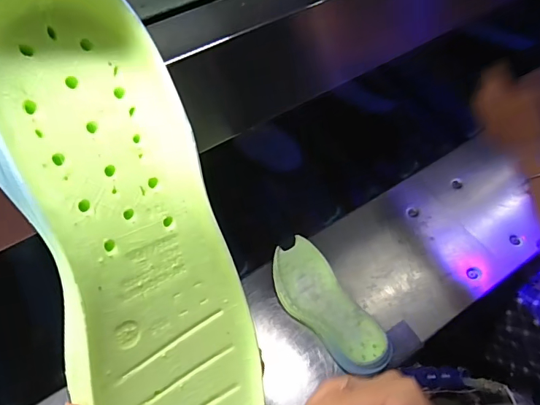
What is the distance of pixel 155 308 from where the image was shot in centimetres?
24.3

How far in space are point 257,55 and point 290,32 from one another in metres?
0.062

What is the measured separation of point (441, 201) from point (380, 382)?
1.853 ft

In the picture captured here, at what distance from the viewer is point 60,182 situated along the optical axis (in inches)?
8.31

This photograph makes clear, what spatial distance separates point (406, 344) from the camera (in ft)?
1.964

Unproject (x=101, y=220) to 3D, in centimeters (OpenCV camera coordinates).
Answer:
(-8.3, 1.0, 22.3)

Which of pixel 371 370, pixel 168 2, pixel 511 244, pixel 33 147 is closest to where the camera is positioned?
pixel 33 147

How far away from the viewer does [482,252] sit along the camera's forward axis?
0.689 meters

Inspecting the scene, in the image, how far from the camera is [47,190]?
0.675 ft

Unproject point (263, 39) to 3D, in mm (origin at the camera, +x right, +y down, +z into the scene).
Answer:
(-6, -250, 698)

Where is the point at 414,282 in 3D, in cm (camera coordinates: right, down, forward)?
(22.9, 12.8, 65.1)

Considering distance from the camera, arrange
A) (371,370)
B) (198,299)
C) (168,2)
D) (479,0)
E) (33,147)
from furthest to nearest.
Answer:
(479,0)
(371,370)
(168,2)
(198,299)
(33,147)

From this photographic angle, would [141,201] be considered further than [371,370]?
No

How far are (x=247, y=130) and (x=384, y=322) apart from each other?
15.30 inches

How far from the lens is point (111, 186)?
227mm

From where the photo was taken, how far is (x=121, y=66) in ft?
0.759

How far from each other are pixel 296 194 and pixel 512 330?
491 mm

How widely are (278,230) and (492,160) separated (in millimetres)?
399

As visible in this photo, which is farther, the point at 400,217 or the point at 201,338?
the point at 400,217

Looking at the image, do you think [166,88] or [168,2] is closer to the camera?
[166,88]

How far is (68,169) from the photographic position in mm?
215

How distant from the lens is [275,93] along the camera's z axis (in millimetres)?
723

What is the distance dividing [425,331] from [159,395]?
1.568 feet
